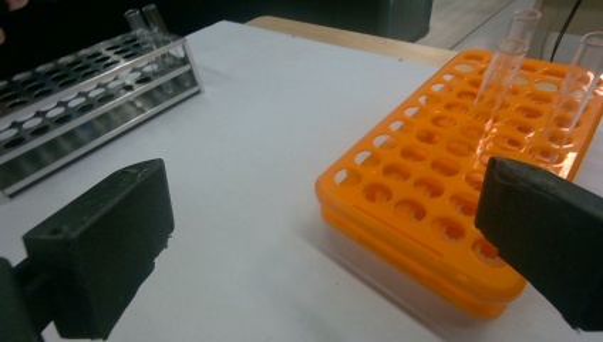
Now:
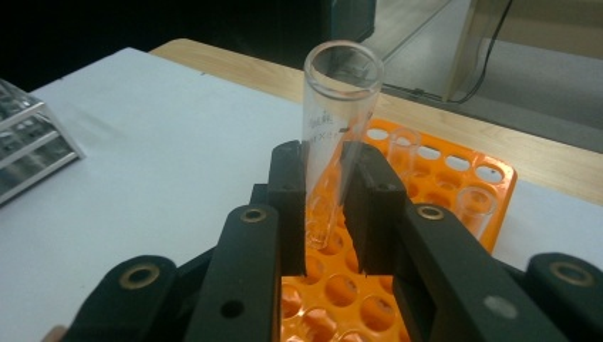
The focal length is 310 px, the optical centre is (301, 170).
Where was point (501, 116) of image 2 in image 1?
hidden
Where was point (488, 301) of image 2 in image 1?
on the gripper
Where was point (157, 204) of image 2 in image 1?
[271, 121]
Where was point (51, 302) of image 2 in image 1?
[200, 178]
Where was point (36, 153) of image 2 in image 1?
[171, 82]
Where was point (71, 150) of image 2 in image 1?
[196, 83]
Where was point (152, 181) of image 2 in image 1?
[264, 106]
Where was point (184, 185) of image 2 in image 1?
[292, 109]
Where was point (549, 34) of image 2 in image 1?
out of view
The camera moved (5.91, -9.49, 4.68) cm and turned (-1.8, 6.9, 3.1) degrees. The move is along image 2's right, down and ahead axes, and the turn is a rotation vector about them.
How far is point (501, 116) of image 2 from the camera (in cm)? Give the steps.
In image 1: hidden, so can't triangulate
Depth by eye ≈ 135.4 cm
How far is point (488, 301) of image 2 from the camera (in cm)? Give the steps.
In image 1: it moves with the camera, so can't triangulate
Depth by eye ≈ 4.9 cm
